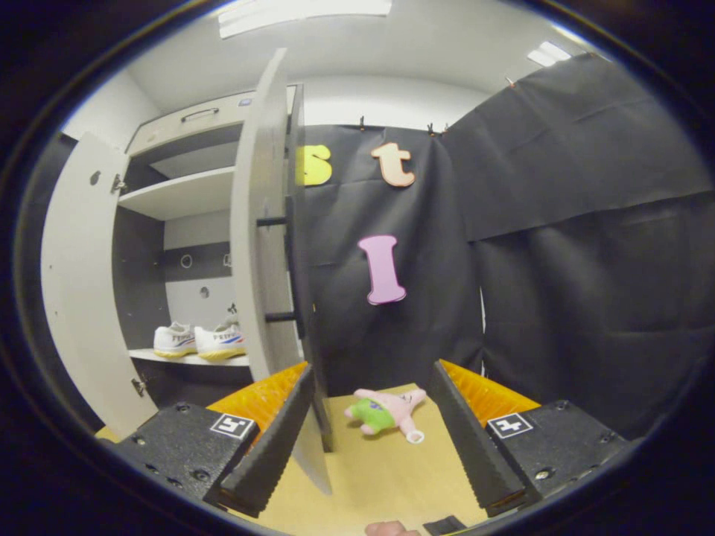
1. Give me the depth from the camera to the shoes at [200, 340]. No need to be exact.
38 cm
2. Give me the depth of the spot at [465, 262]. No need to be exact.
102 cm
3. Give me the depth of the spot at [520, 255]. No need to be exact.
78 cm
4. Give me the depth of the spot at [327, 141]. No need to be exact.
104 cm
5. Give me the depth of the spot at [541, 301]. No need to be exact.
70 cm
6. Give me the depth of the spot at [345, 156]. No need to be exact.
104 cm
